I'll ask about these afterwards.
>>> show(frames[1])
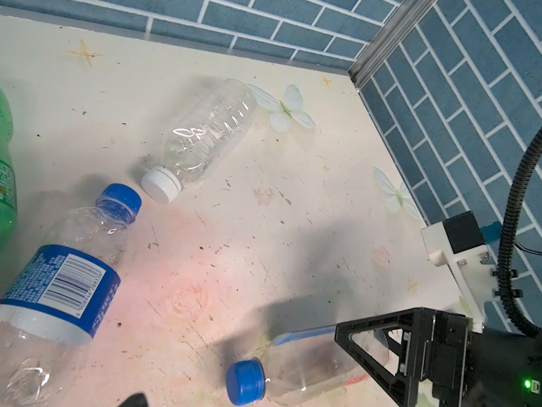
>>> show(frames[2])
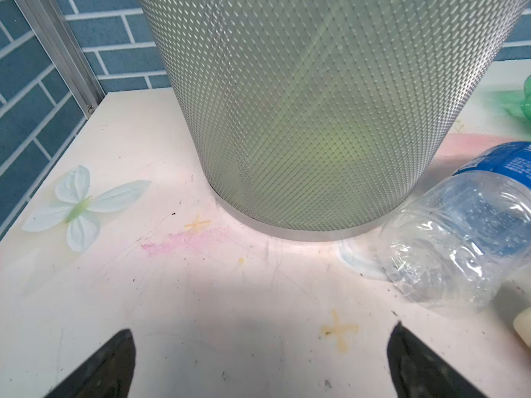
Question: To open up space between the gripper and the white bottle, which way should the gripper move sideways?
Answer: left

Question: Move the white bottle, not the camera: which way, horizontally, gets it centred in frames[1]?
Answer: right

